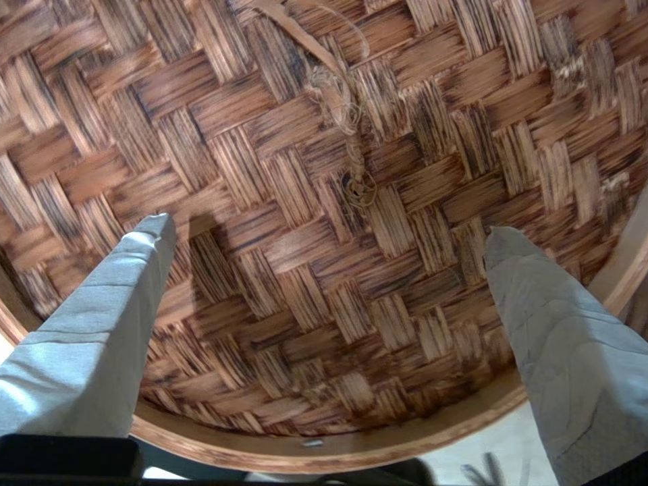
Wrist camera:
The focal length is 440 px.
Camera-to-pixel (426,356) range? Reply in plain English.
Along the camera's viewing axis, pixel (426,356) is 18.1cm out.

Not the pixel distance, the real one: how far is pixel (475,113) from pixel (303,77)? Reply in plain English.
The Euclidean distance from pixel (475,113) to pixel (303,77) measures 6.1cm.

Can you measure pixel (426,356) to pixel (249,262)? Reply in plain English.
The Euclidean distance from pixel (426,356) to pixel (249,262) measures 8.3cm.

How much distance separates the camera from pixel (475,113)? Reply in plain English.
Pixel (475,113) is at a depth of 15.6cm.

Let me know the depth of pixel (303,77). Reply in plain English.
The distance between the lens and pixel (303,77) is 14.3cm.

